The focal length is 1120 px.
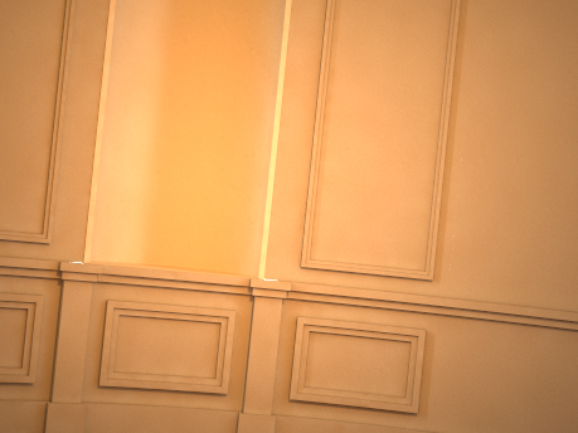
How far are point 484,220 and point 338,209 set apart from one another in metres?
0.77

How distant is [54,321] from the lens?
18.6ft

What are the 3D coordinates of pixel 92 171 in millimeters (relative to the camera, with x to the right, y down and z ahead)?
(-1010, -229, 5716)

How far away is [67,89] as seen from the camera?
5.65m

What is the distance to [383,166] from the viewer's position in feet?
19.6

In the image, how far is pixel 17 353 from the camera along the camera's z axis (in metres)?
5.57

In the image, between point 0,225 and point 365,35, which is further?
point 365,35

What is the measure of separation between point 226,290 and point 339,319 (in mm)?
628

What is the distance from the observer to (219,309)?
593cm

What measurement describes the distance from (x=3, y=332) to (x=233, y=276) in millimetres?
1236

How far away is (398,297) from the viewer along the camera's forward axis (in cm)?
592

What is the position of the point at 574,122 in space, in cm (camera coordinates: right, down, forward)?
(147, -48, 581)

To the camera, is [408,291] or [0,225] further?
[408,291]

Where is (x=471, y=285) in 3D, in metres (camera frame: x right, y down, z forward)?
(0.96, 0.36, 5.92)

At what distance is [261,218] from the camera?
6025mm

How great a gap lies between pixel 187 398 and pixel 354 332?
3.13 ft

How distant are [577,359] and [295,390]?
1.47 meters

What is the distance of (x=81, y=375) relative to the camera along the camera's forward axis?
18.6 feet

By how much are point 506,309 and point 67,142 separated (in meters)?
2.42

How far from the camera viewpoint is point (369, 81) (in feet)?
19.7

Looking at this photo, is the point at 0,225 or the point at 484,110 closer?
the point at 0,225
